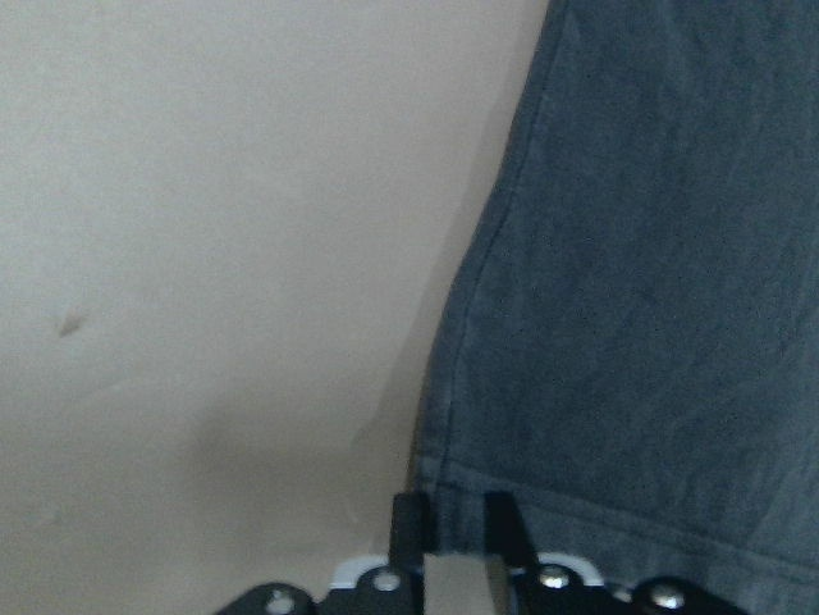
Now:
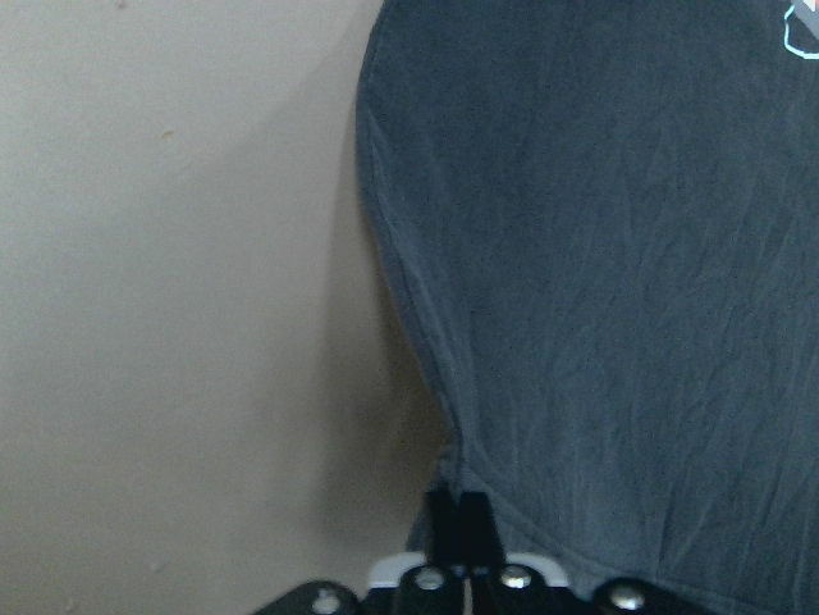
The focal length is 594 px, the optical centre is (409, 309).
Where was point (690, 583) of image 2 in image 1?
out of view
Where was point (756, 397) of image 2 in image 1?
out of view
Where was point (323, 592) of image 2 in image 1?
on the gripper
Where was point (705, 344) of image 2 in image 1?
out of view
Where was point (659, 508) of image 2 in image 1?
out of view
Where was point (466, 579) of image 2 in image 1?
on the gripper
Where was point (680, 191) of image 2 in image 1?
out of view
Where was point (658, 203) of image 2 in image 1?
out of view
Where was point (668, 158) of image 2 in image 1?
out of view
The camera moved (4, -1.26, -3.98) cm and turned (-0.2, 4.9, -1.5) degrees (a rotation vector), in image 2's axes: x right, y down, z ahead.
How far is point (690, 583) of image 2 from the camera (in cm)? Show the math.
In image 1: out of view, so can't triangulate
Depth ≈ 22.5 cm
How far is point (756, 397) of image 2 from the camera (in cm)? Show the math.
In image 1: out of view, so can't triangulate
Depth ≈ 24.7 cm
